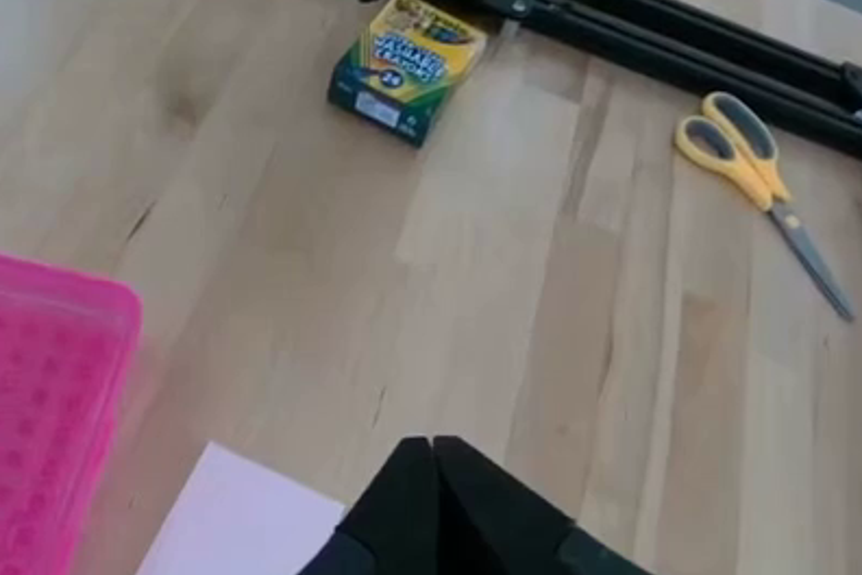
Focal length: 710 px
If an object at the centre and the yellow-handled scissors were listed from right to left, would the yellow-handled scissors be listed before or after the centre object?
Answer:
before
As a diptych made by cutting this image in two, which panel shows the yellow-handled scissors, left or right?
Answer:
right
